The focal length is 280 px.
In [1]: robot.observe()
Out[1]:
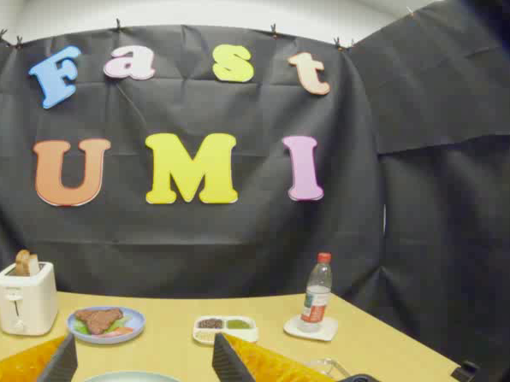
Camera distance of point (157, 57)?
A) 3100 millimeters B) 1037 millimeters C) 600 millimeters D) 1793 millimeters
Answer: B
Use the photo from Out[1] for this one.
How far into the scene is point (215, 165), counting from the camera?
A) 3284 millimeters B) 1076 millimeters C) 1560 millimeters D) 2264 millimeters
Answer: B
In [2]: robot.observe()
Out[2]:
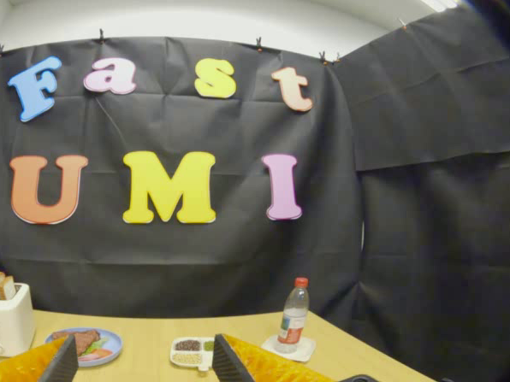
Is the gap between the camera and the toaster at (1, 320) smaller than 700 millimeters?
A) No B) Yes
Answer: B
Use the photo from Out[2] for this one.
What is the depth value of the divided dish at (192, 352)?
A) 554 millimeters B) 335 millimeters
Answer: A
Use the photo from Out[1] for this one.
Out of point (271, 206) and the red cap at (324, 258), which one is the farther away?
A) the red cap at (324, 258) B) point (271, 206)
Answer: B
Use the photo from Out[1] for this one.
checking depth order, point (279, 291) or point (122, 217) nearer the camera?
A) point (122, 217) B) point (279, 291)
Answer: A
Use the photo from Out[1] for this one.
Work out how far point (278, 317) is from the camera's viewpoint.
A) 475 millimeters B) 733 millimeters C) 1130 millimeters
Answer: B
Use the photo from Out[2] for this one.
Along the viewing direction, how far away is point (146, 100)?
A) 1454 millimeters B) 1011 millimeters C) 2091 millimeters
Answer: B
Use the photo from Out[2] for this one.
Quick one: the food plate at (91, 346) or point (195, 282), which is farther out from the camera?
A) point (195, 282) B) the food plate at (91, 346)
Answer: A
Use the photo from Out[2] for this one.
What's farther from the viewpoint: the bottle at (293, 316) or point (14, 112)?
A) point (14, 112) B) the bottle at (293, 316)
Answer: A
